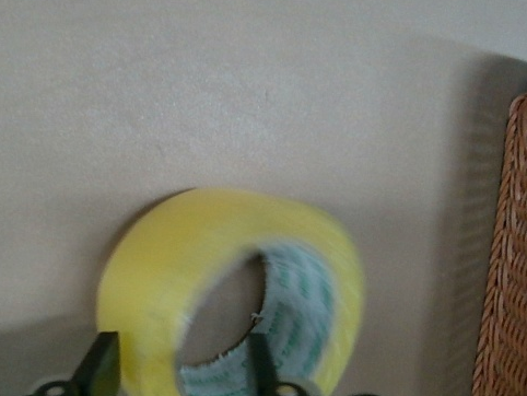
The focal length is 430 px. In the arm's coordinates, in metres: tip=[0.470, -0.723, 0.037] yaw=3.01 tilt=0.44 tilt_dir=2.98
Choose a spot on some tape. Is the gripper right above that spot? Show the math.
Tape: at (173, 261)
Spot straight below the gripper: (182, 371)
Offset right in the picture ≈ -0.003 m
Offset up in the picture ≈ 0.044 m
Picture right, in the arm's axes = (cos(yaw), sin(yaw)) = (cos(3.01), sin(3.01)) = (-0.991, 0.131)
Picture up, in the arm's axes = (-sin(yaw), cos(yaw)) = (-0.131, -0.991)
Move = offset right × picture right + offset up × picture up = -0.003 × (-0.991, 0.131) + 0.044 × (-0.131, -0.991) = (-0.003, -0.044) m
Target = tip + move = (0.470, -0.723) + (-0.003, -0.044) = (0.467, -0.767) m
Distance to move = √((-0.003)² + (-0.044)²) = 0.044 m
Lined up (within 0.02 m)? 0.044 ≥ 0.02, so no
